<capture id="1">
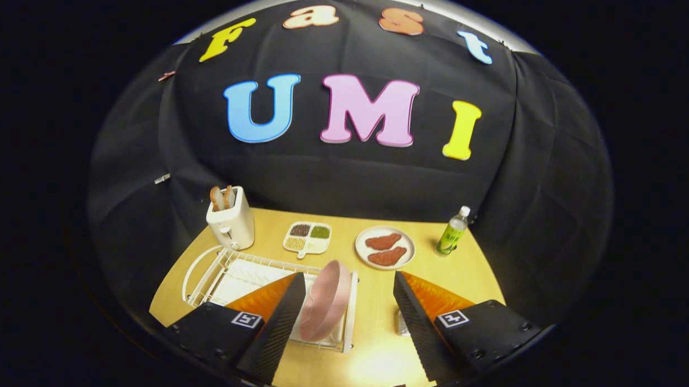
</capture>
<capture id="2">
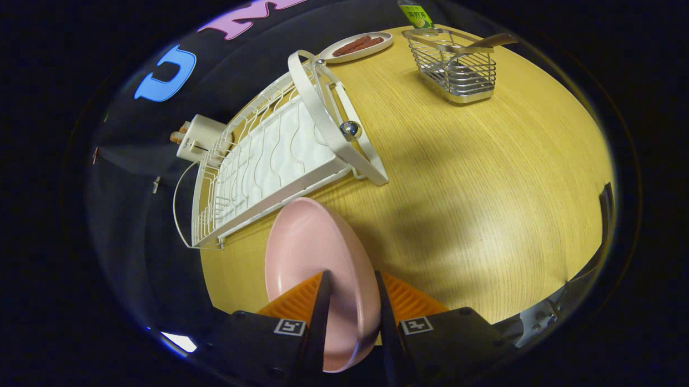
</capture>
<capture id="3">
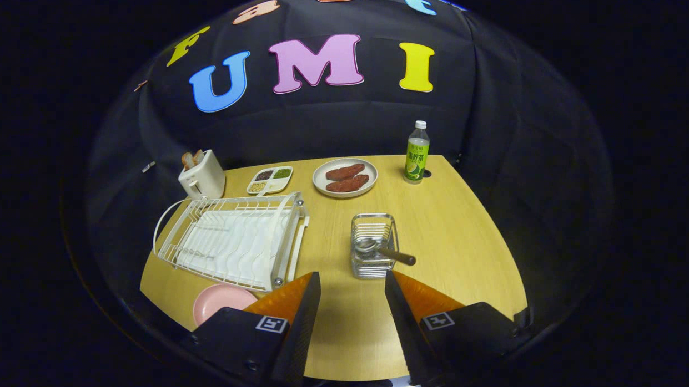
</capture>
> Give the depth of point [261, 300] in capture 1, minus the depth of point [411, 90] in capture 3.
-52.9 cm
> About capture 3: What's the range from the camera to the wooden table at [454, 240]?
approximately 35.4 cm
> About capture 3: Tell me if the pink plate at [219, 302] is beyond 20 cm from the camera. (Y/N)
Y
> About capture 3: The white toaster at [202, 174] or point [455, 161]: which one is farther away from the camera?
point [455, 161]
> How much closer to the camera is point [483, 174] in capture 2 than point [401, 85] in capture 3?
47.3 cm
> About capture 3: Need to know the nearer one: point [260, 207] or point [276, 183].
point [260, 207]
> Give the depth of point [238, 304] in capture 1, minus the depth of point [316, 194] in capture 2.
-14.8 cm
